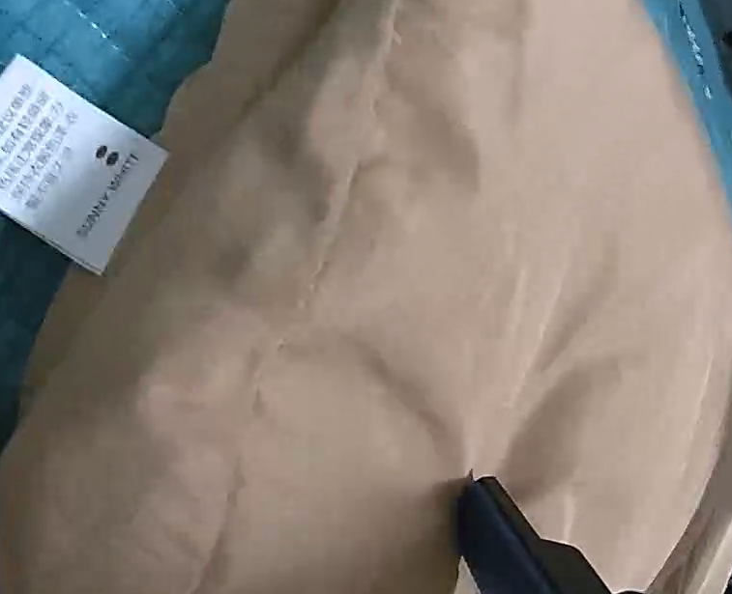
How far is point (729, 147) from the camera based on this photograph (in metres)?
0.771

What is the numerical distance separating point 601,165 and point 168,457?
0.135 meters

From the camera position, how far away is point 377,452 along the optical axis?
0.338ft

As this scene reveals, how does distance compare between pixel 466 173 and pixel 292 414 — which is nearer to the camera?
pixel 292 414

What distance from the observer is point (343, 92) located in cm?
10.4

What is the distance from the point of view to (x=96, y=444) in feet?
0.254

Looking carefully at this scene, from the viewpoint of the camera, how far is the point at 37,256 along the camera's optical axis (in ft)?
0.316

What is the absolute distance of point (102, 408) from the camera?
0.079 metres

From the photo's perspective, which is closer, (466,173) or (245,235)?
(245,235)

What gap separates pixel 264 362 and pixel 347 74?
5.5 centimetres

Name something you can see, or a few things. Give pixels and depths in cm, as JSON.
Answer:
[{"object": "white care label", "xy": [50, 158], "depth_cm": 9.6}, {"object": "large tan garment", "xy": [422, 246], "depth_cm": 10.9}]

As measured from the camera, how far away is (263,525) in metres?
0.090

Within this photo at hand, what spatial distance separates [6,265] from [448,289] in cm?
8.2

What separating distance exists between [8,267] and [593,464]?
0.146 m

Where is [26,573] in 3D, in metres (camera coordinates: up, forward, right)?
(-0.042, 0.072, -0.050)

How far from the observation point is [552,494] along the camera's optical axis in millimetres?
138

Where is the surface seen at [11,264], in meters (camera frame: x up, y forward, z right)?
(0.007, 0.092, -0.063)
